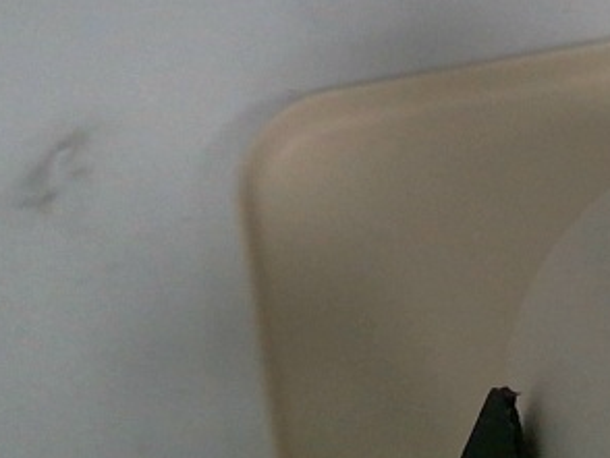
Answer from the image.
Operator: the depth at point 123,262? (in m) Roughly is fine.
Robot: 0.26 metres
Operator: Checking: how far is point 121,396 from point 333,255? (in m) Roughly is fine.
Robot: 0.07 metres
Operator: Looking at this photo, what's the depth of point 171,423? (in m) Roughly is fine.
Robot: 0.24 metres
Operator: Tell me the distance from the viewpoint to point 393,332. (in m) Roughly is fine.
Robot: 0.24 metres
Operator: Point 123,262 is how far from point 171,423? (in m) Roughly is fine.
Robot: 0.05 metres
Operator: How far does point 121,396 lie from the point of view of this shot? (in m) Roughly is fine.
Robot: 0.25 metres
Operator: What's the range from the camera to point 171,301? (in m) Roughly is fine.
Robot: 0.26 metres
